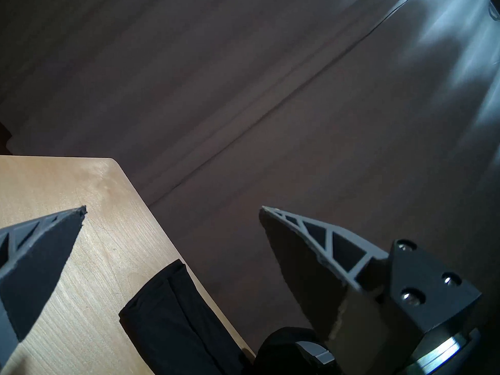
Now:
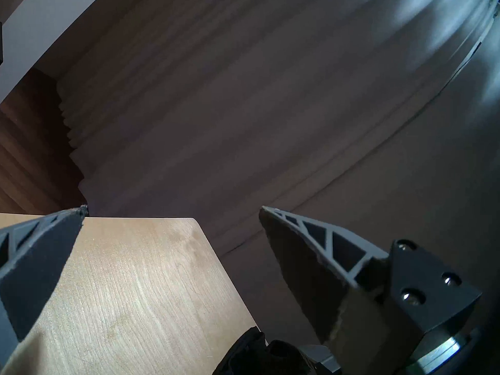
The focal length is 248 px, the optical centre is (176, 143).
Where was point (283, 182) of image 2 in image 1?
[213, 123]
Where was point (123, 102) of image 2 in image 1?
[46, 50]
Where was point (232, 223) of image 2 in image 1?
[166, 166]
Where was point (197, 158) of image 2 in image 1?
[128, 104]
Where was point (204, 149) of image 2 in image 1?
[135, 94]
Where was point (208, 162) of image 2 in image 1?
[140, 108]
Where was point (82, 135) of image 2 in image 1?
[4, 90]
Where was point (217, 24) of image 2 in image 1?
out of view
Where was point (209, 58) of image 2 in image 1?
out of view
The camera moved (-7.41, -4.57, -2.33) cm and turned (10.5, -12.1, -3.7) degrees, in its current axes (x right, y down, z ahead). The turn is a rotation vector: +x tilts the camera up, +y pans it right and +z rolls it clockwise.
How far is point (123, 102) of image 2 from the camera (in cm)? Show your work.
Same point in image 1: (46, 50)
Lens distortion: too large to triangulate
Depth by eye ≈ 156.2 cm
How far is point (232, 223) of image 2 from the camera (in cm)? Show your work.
Same point in image 1: (166, 166)
Lens distortion: small
Without the rotation = (166, 166) rotated by (-10.5, 12.1, 3.7) degrees = (216, 215)
Disparity in x = 216 - 232 = -16 px
Pixels from centre = 216 - 176 = 40 px
Depth = (focal length * move right - pixels from centre * move ahead) / disparity = (248 * (-7.41) - 40 * (-2.33)) / (-16) = (-1837.68 - (-93.2)) / (-16) = -1744.48 / (-16) = 109.0 cm
